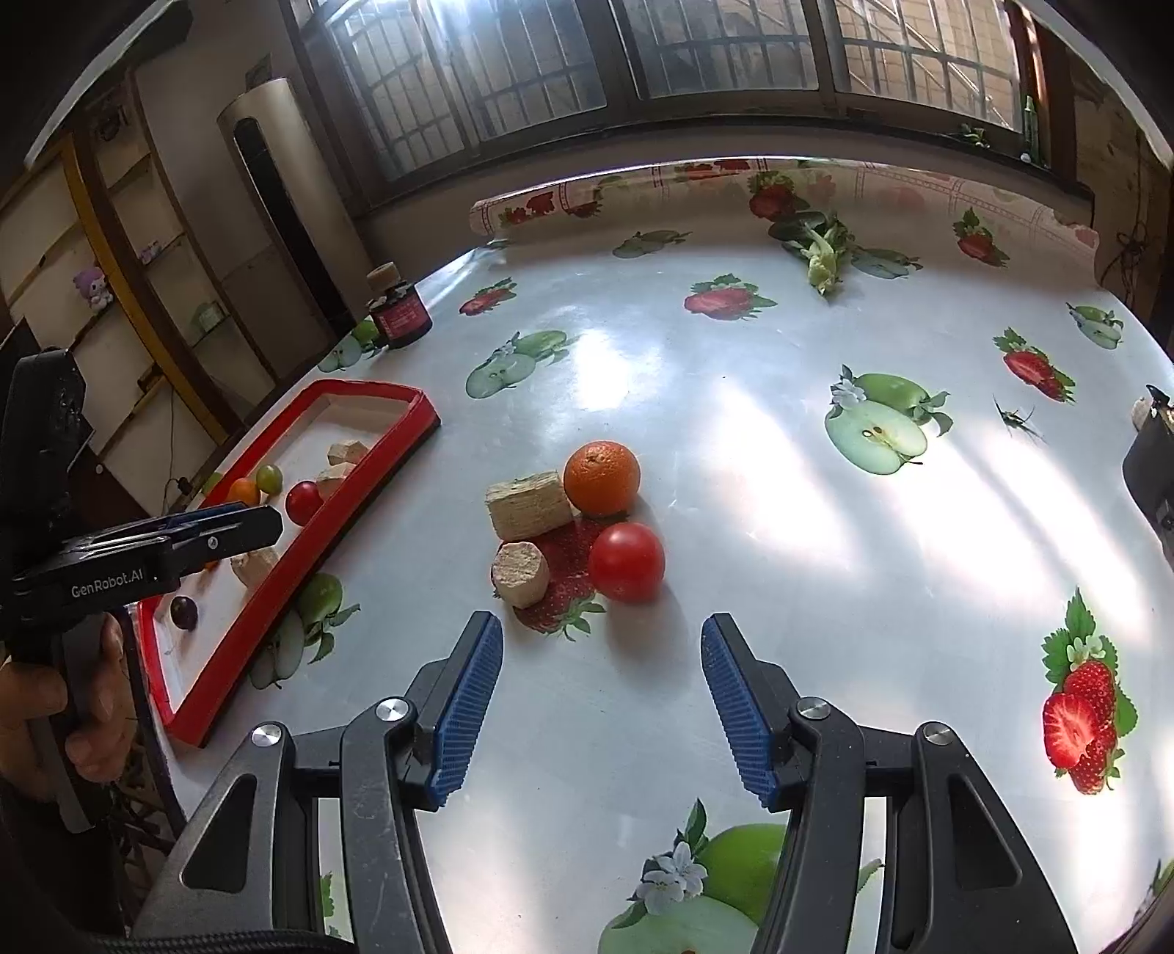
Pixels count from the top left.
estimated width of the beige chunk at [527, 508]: 37 millimeters
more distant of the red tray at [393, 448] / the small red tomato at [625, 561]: The red tray
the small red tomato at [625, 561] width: 30 millimeters
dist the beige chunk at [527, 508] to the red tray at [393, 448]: 130 millimeters
